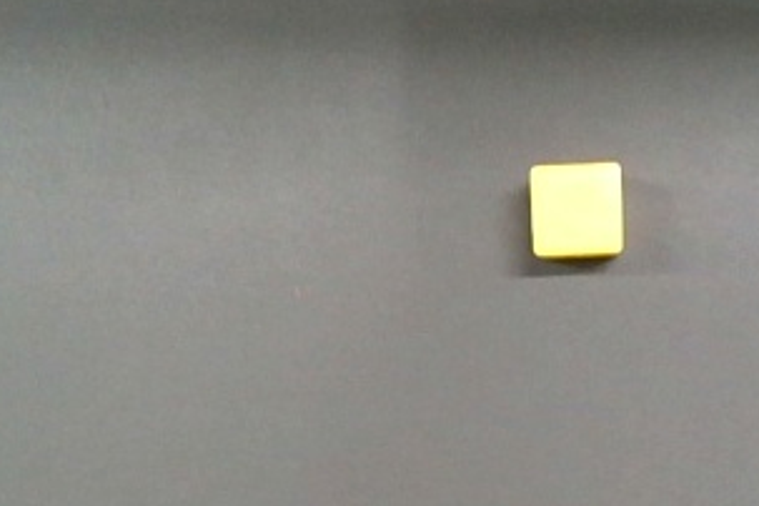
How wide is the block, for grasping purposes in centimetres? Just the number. 5.0
